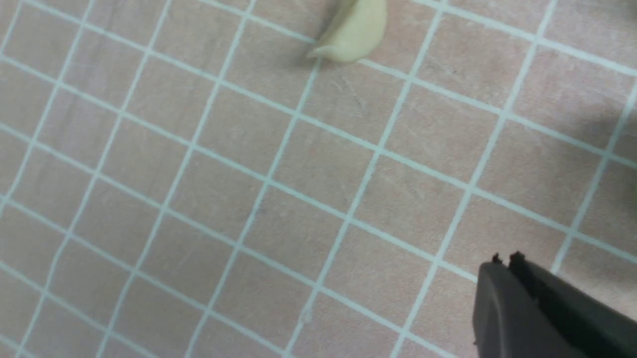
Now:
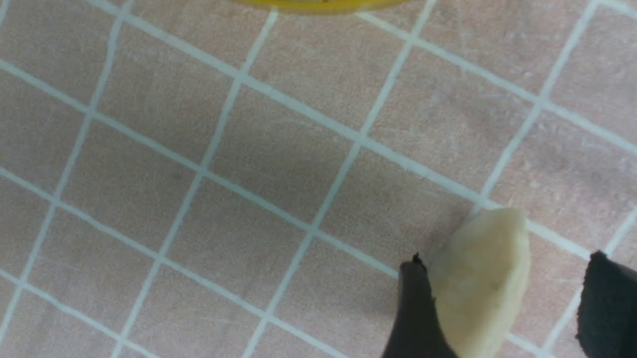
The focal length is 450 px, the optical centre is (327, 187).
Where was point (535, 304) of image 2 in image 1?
[404, 42]
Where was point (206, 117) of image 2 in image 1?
out of view
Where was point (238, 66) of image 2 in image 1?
out of view
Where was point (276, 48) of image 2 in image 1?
out of view
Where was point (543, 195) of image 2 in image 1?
out of view
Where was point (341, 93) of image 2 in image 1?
out of view
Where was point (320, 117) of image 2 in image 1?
out of view
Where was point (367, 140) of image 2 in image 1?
out of view
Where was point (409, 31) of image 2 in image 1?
out of view
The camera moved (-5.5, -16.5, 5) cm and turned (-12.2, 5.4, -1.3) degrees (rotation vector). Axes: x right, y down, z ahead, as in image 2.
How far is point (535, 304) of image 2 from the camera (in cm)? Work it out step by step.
Same point in image 1: (404, 42)
Lens distortion: small
With the camera's turn undone = (404, 42) rotated by (12.2, -5.4, 1.3) degrees = (371, -69)
Parallax in y = -69 - 304 = -373 px
Pixels from centre = -69 - 187 = -256 px
Depth = (focal length · move down - pixels from centre · move ahead) / parallax = (450 · (-16.5) - (-256) · 5) / (-373) = (-7425 - (-1280)) / (-373) = -6145 / (-373) = 16.5 cm
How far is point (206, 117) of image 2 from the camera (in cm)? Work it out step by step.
Same point in image 1: out of view, so can't triangulate
Estimated depth ≈ 17.1 cm
